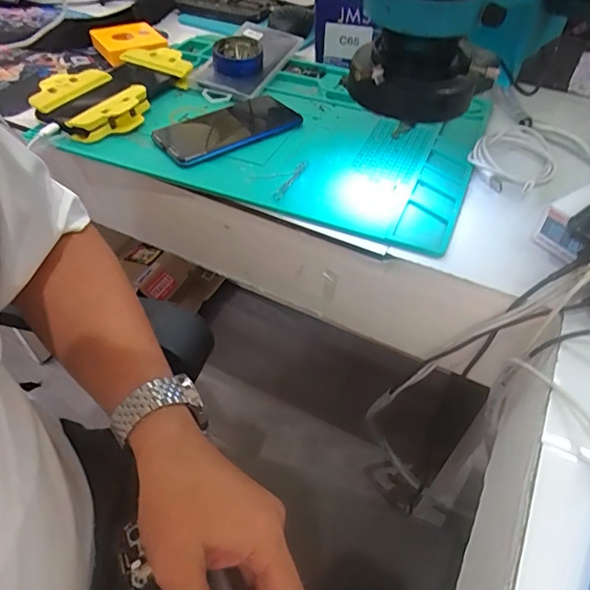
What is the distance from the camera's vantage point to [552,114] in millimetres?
577

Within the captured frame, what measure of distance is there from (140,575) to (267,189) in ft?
1.059

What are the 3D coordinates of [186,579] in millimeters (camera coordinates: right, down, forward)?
(-63, 164, 268)

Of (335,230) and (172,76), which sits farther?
(172,76)

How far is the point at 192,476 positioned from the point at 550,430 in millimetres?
219

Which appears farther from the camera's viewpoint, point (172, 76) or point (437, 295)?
point (172, 76)

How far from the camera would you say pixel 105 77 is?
0.548 meters

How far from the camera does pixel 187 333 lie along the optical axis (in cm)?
44.8

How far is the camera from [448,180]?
0.439m

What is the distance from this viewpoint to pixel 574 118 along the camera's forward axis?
1.851ft

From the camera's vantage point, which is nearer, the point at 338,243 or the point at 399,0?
the point at 399,0

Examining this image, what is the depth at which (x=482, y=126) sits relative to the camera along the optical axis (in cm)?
50.9

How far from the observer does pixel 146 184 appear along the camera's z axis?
0.476 meters

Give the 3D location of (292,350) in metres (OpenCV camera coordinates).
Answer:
(-0.007, 0.145, 1.218)

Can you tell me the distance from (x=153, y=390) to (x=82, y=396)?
367 millimetres

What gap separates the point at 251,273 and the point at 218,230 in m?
0.058

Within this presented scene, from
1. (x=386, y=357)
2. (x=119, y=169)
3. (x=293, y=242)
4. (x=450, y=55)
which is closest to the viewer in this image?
(x=450, y=55)

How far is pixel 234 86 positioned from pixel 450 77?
303 millimetres

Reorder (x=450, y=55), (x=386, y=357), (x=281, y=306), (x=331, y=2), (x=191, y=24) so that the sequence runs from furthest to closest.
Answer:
(x=281, y=306) > (x=386, y=357) > (x=191, y=24) > (x=331, y=2) > (x=450, y=55)

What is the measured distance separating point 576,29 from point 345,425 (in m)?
0.837

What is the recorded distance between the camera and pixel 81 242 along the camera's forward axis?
375mm

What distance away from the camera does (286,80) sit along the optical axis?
0.582 m

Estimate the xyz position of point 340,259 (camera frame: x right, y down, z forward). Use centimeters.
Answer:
(4.0, -3.2, 40.7)
